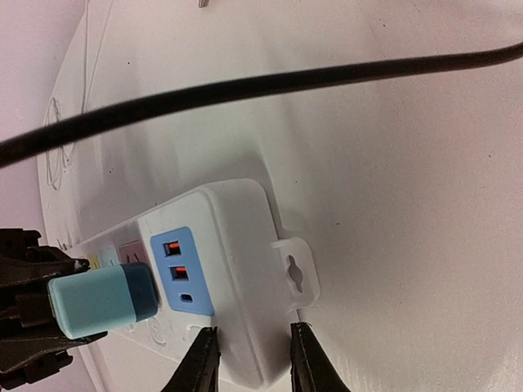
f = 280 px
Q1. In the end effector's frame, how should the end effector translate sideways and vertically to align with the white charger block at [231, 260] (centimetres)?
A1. left 0.7 cm, up 3.3 cm

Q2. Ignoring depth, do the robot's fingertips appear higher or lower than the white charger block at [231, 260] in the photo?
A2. lower

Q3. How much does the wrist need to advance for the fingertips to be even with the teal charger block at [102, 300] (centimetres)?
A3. 1.0 cm

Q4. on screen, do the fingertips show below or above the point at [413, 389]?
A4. above

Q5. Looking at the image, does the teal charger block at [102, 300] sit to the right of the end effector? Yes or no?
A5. no

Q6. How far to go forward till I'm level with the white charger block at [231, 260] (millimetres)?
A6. 7 mm

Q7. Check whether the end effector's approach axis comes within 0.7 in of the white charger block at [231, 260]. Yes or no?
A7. no

